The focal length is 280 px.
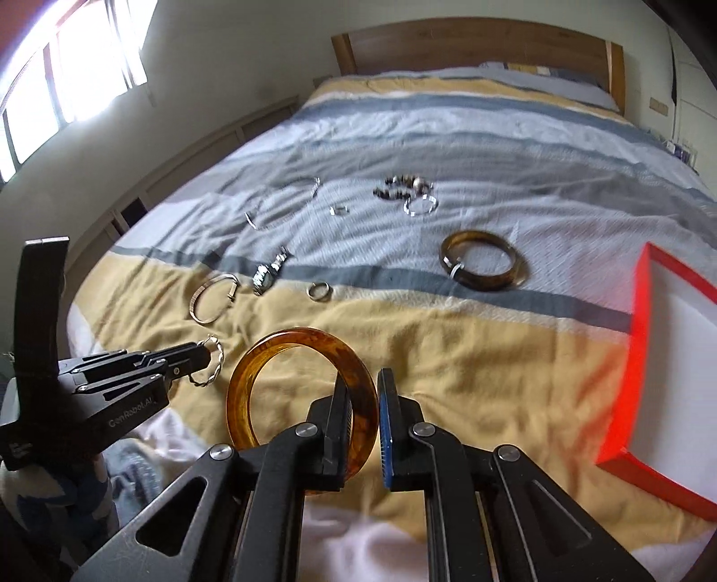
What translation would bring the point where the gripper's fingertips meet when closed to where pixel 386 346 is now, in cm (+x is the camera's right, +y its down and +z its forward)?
(1.3, -0.9, 5.6)

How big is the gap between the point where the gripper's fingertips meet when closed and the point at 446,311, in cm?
9.7

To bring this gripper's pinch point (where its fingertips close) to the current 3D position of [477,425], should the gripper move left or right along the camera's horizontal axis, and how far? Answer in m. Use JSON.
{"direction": "right", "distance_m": 0.065}

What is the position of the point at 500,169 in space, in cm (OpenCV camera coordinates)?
(19.8, -19.8, 33.4)

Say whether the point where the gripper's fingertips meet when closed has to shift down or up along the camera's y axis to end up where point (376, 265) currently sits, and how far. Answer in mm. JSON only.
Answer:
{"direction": "up", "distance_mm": 72}

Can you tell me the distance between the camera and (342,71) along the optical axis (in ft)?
4.49

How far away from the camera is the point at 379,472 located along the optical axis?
0.436ft

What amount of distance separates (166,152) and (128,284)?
1142 millimetres

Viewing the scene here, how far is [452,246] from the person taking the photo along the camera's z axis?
243 mm

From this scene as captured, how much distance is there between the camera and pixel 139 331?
27.9 centimetres

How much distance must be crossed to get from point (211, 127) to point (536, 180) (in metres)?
1.66

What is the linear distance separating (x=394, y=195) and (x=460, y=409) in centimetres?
26.8

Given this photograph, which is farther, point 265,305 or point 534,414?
point 265,305

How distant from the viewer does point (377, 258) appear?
0.834ft

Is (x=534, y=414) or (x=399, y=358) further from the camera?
(x=399, y=358)

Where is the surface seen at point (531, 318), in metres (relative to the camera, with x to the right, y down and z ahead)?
(0.123, 0.010, 0.179)

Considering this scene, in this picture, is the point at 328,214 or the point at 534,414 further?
the point at 328,214

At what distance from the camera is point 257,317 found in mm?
237

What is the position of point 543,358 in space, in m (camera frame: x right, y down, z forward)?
(0.122, 0.036, 0.158)

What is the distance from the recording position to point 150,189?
980mm

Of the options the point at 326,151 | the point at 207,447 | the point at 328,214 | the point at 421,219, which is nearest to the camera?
the point at 207,447

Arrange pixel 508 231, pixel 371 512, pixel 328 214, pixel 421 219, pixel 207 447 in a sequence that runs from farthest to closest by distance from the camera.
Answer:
1. pixel 328 214
2. pixel 421 219
3. pixel 508 231
4. pixel 207 447
5. pixel 371 512

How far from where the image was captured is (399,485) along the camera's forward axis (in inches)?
2.40

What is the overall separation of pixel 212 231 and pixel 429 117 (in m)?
0.61

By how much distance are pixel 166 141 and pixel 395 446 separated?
1.62m

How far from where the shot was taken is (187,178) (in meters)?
1.16

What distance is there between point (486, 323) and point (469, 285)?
38 mm
